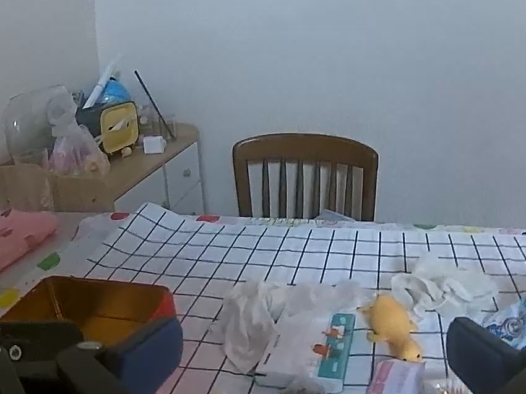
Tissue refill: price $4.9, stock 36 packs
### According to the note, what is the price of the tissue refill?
The tissue refill costs $4.9.

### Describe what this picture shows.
A table with a checked white cloth holds crumpled white tissues, a yellow toy and an open red container, with a wooden chair and a cluttered cabinet behind it.

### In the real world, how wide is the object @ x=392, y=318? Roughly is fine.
Something like 5 centimetres.

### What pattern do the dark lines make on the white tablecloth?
A grid of squares

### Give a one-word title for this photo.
Clutter

